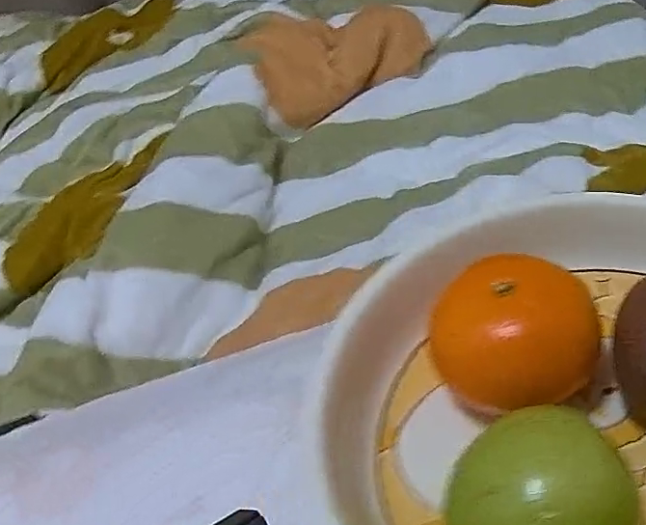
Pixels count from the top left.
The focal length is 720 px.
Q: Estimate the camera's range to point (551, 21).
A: approximately 81.5cm
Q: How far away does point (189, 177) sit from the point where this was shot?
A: approximately 65.4cm
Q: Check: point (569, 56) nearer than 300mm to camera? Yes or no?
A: no
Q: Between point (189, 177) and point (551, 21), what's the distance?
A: approximately 47.4cm
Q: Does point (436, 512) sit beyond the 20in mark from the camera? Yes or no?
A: no
